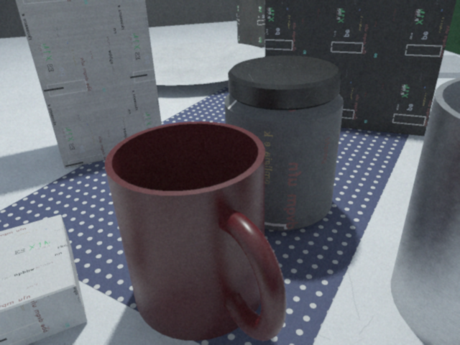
does the camera sit more than 40 centimeters from the jar @ (290, 131) No
Please estimate how far the jar @ (290, 131) lies from the mug @ (191, 228). No need to be exact. Reply in plain English. They're about 9 centimeters apart.
Using depth, how far is the plate @ (199, 62) from the point at (220, 173)? No need to be exact. Reply in plain English. Approximately 47 centimeters.
Which has the larger distance to the camera, the plate @ (199, 62) or the mug @ (191, 228)? Reply in plain English. The plate is further.
